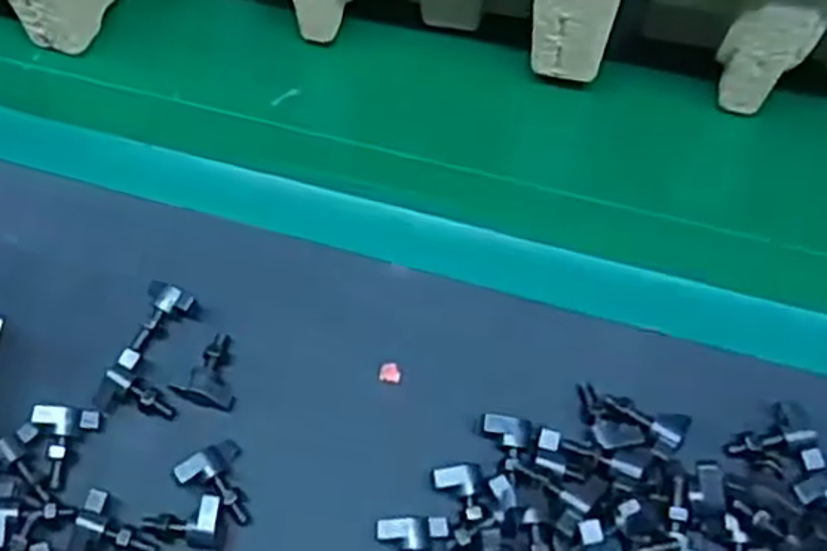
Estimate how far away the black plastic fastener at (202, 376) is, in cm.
38.1
